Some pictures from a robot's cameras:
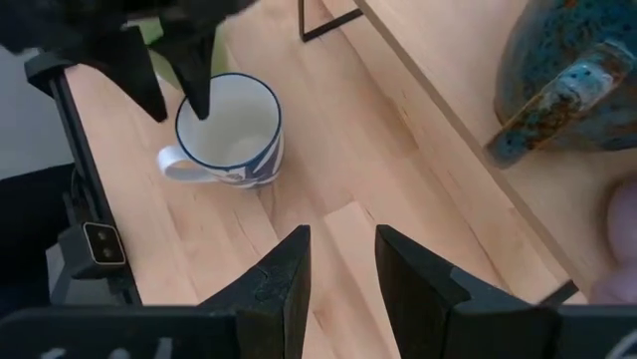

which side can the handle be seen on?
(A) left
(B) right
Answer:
(B) right
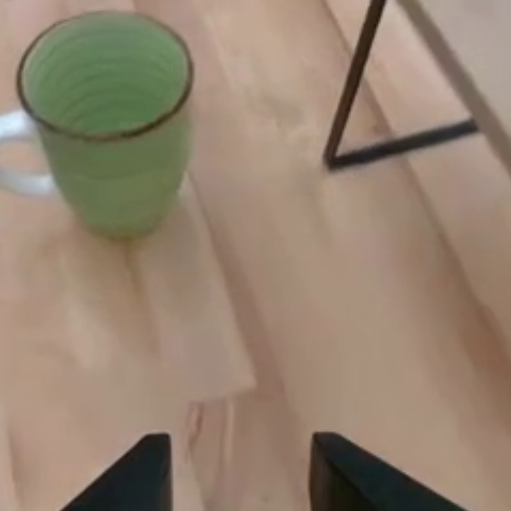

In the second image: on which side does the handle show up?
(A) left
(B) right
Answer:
(A) left
